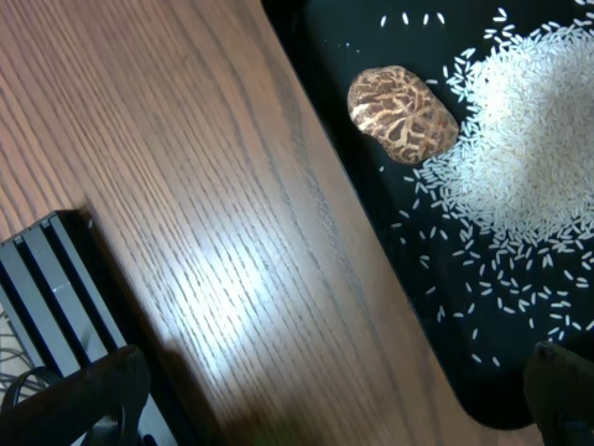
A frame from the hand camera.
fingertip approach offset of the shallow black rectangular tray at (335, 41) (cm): 19.0
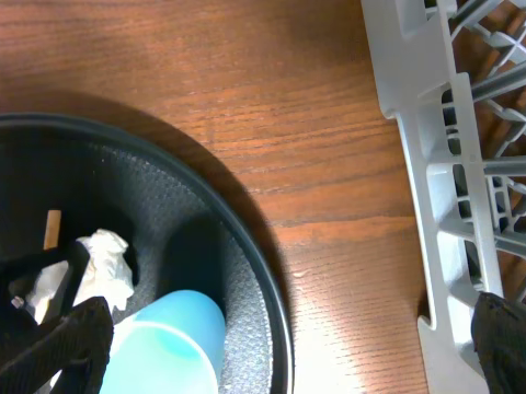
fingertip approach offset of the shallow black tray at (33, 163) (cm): 17.3
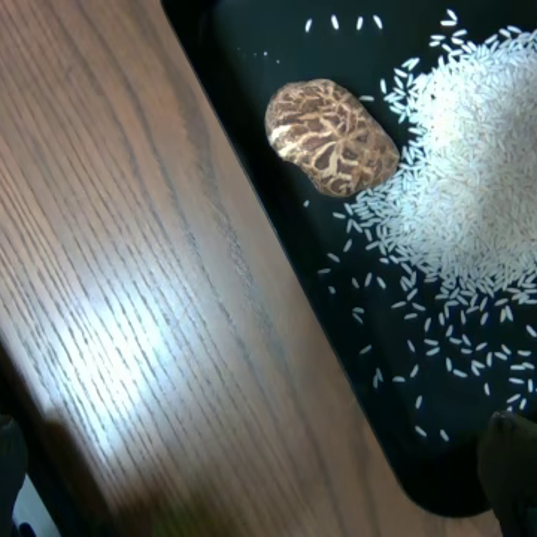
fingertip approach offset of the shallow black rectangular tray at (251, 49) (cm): 19.0
